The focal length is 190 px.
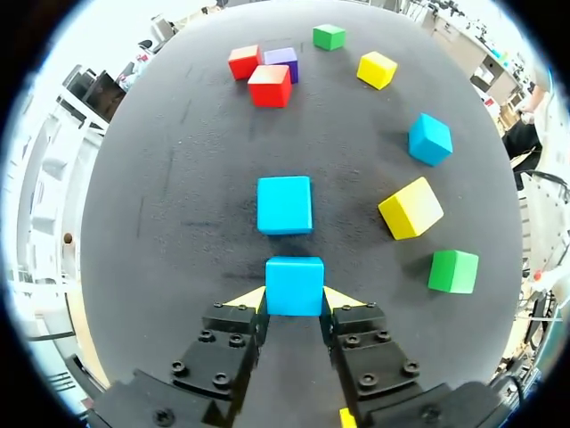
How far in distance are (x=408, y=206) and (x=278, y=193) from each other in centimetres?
7.9

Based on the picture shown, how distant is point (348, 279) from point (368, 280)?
15mm

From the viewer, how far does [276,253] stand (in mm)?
128

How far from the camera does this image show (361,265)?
123 mm

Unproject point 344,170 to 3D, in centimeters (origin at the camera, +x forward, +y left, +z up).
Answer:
(13.6, -3.8, 3.6)

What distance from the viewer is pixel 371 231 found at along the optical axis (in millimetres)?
127

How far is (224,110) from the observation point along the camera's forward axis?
0.508 ft

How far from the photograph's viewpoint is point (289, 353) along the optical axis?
113 mm

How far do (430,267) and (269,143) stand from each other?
167 mm

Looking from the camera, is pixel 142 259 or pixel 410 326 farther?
pixel 142 259

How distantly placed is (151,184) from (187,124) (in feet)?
0.234

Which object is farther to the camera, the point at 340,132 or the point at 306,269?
the point at 340,132

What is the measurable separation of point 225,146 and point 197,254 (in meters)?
0.093

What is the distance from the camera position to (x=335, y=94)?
0.152 metres

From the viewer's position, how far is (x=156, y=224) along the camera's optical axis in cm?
13.7

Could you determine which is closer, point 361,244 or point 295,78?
point 361,244

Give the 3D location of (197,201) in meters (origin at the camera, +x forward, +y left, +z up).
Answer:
(0.138, 0.078, 0.014)

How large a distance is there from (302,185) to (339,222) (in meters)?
0.043

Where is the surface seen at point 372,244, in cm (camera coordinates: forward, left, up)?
(12.5, -5.7, -1.9)

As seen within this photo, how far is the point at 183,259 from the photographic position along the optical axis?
0.426ft

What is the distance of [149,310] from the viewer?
0.122 meters

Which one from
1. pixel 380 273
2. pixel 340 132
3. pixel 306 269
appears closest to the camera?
pixel 306 269

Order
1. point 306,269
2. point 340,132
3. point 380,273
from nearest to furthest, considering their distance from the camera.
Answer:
point 306,269
point 380,273
point 340,132
